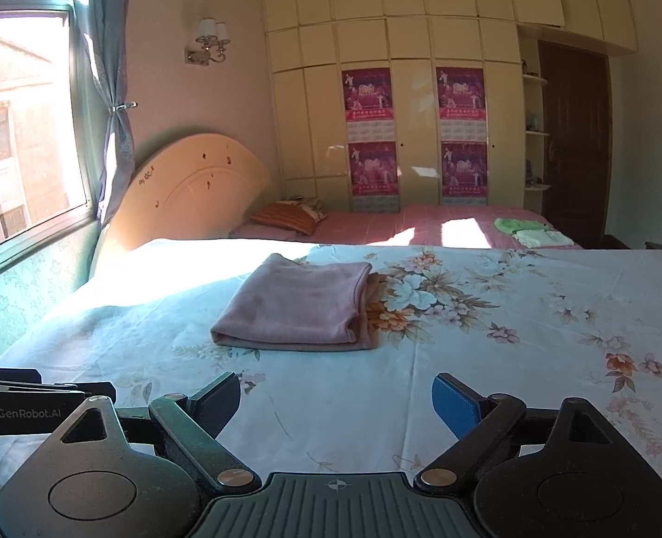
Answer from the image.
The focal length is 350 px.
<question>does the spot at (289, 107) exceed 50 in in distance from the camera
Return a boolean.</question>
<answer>true</answer>
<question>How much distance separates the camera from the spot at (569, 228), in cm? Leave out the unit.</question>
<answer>294.5</answer>
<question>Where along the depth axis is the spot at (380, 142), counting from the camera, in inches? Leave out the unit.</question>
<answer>105.2</answer>
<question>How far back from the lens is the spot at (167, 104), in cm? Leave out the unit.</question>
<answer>147.3</answer>
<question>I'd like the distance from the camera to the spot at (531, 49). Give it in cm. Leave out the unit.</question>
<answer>236.8</answer>
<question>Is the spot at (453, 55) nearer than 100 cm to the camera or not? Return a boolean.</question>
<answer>false</answer>
